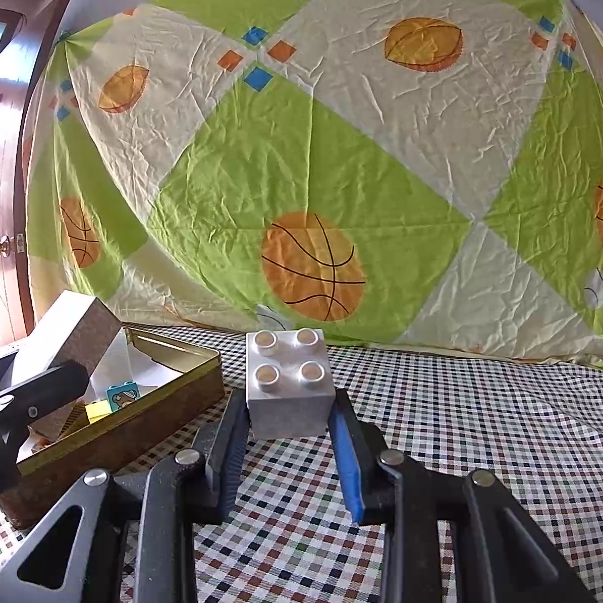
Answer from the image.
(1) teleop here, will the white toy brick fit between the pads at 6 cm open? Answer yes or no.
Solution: yes
